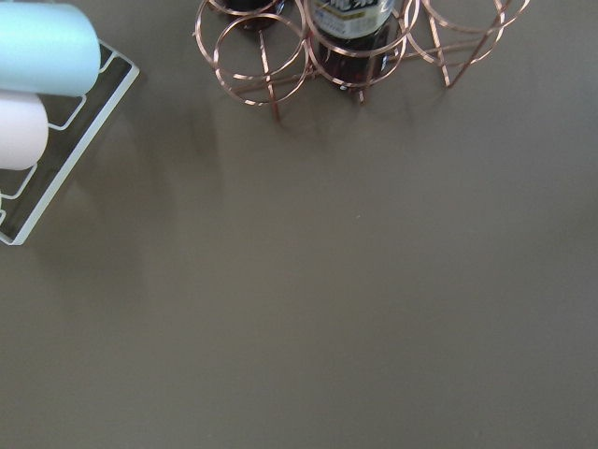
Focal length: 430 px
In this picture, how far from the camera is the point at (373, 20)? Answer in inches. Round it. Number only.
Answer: 13
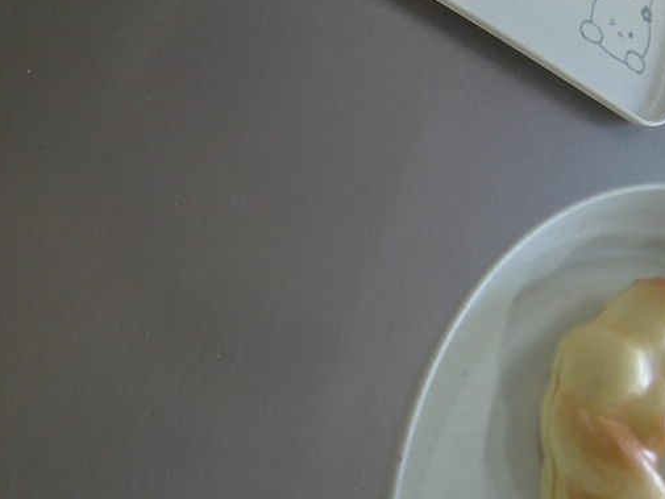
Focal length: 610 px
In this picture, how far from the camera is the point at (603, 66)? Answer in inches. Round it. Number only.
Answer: 15
